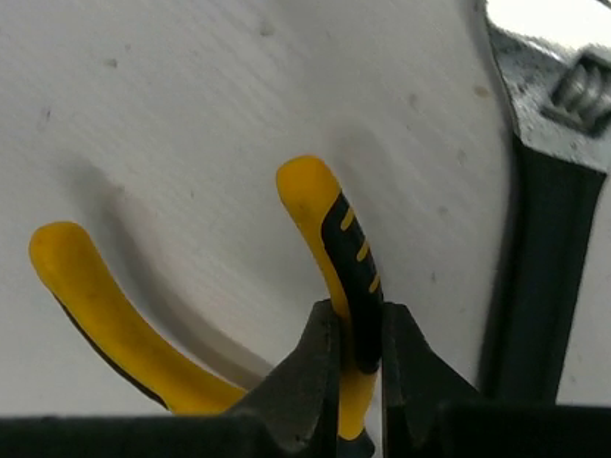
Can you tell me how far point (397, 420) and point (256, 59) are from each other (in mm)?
85

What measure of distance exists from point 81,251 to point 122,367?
0.032 m

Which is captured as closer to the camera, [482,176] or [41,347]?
[482,176]

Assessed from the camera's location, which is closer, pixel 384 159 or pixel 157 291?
pixel 384 159

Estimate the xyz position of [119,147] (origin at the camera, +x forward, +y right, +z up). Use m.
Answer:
(0.143, -0.044, 0.019)

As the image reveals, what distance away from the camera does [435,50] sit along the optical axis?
123mm

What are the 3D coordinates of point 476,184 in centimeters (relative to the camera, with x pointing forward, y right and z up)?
(13.8, 4.2, 1.1)

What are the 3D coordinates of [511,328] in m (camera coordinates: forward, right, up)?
(0.150, 0.055, -0.027)

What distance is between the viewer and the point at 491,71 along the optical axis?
4.88 inches

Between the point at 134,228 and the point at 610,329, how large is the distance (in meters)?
0.133

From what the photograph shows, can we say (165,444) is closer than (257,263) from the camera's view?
Yes

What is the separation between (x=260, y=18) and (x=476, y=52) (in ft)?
0.154

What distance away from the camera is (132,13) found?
12.7 cm

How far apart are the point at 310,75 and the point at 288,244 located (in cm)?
4.4

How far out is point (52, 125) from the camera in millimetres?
142

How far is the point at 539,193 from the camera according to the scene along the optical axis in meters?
0.130

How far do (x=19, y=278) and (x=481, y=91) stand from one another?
13.1cm

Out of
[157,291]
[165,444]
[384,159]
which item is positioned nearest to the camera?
[165,444]

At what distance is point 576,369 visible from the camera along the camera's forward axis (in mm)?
163

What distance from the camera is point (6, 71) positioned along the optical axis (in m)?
0.137

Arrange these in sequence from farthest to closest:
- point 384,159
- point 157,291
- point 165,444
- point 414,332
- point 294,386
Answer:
point 157,291
point 384,159
point 414,332
point 294,386
point 165,444

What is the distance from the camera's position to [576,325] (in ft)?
0.509

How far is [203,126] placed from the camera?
138mm
